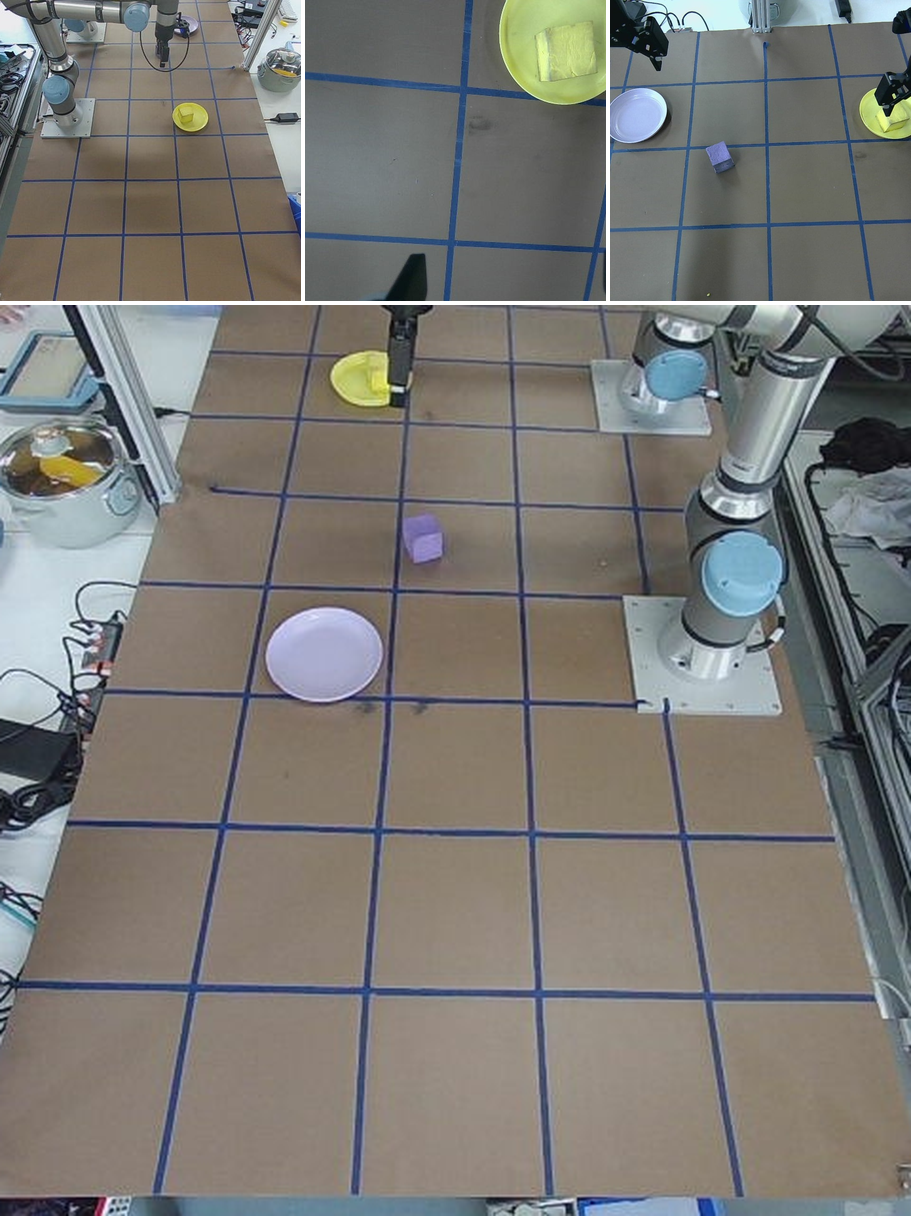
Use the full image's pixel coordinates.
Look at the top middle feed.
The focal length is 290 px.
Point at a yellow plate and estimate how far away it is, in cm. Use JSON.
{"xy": [520, 37], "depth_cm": 39.4}
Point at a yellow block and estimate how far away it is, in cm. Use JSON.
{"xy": [565, 51], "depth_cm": 34.6}
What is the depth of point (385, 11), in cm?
37.7
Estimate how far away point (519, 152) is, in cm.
43.2
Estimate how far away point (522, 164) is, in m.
0.437
